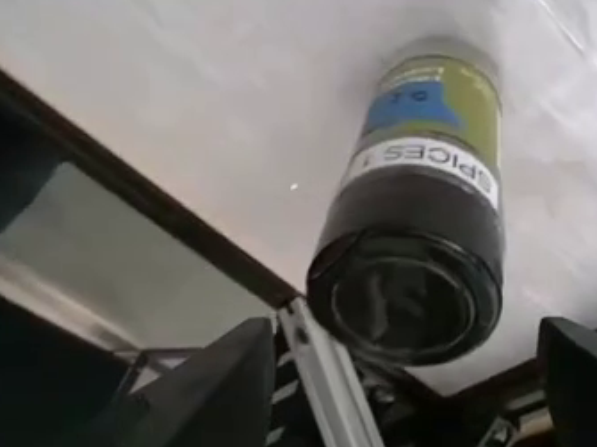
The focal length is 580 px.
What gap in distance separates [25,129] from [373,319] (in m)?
0.197

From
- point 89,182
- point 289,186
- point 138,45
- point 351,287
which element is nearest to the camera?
point 351,287

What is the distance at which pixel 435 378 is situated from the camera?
31.1cm

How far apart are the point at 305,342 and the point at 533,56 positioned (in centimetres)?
18.4

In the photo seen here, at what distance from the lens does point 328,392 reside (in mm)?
293

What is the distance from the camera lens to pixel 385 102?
176 mm

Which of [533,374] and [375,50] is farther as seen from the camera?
[533,374]

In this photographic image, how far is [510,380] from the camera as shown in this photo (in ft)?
0.945

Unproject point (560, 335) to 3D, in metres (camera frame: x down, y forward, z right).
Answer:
(0.018, 0.089, 0.042)

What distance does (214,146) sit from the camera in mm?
248

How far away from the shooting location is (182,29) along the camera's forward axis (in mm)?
218

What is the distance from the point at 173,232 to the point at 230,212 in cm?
3.3

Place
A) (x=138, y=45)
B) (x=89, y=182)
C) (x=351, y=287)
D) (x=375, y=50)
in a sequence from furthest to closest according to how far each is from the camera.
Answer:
1. (x=89, y=182)
2. (x=138, y=45)
3. (x=375, y=50)
4. (x=351, y=287)

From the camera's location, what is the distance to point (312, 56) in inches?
8.28

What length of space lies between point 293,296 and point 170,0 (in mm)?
155

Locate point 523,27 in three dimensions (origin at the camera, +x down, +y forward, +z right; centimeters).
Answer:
(-6.4, 18.3, 7.3)

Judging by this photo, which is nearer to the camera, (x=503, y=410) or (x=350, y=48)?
(x=350, y=48)

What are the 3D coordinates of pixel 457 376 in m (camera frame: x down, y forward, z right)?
(0.083, 0.304, 0.086)

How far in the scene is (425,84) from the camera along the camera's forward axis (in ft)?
0.571

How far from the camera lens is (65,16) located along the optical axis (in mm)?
228

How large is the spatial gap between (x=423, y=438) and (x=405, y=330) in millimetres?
201

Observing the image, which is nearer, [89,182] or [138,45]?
[138,45]

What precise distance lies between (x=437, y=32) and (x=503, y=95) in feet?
0.107
